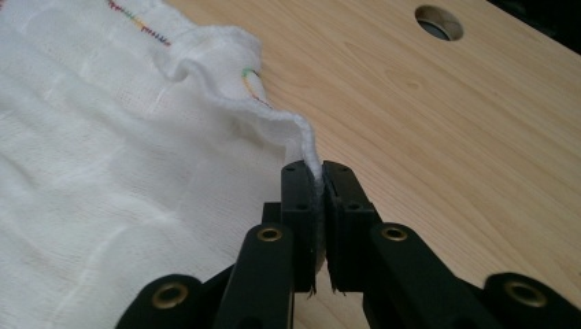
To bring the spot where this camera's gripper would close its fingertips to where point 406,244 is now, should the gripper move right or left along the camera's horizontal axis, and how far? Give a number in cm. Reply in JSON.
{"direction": "right", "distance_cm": 1.6}

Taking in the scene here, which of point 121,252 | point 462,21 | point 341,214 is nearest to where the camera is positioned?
point 341,214

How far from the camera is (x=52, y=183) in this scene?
12.9 centimetres

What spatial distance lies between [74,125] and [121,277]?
0.300ft

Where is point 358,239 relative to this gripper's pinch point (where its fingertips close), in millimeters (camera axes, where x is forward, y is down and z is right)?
(-38, 12, 8)

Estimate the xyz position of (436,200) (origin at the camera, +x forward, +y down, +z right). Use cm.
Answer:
(18.3, 2.3, 9.0)

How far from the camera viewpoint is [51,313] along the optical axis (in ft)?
0.319

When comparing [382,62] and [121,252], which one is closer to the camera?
[121,252]

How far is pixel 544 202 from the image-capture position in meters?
0.201

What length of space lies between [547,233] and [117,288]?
24.1 centimetres

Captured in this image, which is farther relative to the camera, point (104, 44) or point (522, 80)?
point (522, 80)

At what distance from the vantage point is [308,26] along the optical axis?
23.6 centimetres

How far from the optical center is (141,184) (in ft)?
0.449

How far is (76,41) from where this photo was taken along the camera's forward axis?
0.581ft

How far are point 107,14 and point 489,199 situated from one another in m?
0.275

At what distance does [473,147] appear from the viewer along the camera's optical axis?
0.211 metres

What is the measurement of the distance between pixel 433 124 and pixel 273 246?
190mm

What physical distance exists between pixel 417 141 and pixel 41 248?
0.679 ft

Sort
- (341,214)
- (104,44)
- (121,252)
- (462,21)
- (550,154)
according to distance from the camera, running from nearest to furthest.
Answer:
(341,214)
(121,252)
(104,44)
(550,154)
(462,21)

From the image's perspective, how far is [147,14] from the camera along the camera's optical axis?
194mm

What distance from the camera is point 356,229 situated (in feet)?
0.242

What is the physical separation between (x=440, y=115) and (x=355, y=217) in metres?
0.181

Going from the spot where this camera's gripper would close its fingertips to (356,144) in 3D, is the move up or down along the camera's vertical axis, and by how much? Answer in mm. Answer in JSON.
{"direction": "up", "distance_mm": 19}

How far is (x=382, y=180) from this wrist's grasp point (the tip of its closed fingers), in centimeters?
8.5

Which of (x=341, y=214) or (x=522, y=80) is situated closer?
(x=341, y=214)

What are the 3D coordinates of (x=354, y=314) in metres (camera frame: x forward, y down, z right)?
(0.143, 0.072, 0.031)

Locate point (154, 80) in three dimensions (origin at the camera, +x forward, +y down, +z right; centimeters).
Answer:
(16.9, -4.8, -7.7)
